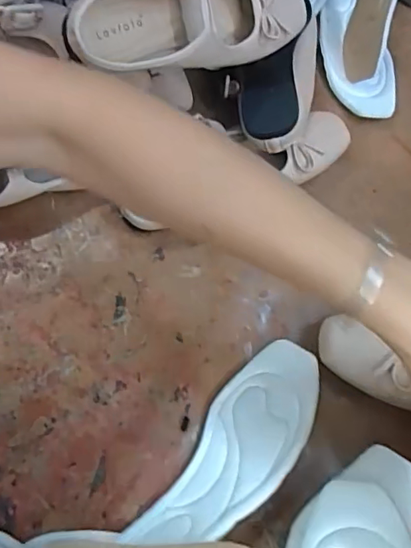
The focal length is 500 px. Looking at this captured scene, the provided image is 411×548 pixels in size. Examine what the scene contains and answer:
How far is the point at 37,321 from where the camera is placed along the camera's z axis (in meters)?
0.454

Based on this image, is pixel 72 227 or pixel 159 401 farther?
pixel 72 227

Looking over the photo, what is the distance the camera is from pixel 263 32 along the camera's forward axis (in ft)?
1.391

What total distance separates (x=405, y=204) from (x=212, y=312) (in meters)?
0.228

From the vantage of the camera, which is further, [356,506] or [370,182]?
[370,182]

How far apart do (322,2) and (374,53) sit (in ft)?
0.391

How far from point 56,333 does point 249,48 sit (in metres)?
0.311

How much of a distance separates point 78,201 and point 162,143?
0.925 feet

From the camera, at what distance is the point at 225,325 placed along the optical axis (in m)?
0.464

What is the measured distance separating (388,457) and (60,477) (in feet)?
0.829

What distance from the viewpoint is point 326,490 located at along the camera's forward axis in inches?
15.58

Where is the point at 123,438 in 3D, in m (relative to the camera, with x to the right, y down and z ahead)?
(-0.071, 0.133, 0.430)

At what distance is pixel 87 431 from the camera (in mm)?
429

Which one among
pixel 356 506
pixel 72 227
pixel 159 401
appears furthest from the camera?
pixel 72 227

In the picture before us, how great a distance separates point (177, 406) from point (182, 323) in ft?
0.231

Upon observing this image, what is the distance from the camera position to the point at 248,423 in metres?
0.436

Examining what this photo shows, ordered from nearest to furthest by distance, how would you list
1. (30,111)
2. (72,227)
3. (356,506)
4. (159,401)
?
1. (30,111)
2. (356,506)
3. (159,401)
4. (72,227)

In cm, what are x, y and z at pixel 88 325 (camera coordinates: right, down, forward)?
(-10.9, 4.5, 45.7)

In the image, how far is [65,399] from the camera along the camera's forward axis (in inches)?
17.05

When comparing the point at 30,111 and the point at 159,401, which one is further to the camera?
the point at 159,401

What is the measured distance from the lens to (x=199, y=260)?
48.1 cm

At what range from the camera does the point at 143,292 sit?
0.472m

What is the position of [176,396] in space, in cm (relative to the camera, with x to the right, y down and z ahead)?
(-2.7, 10.1, 44.2)
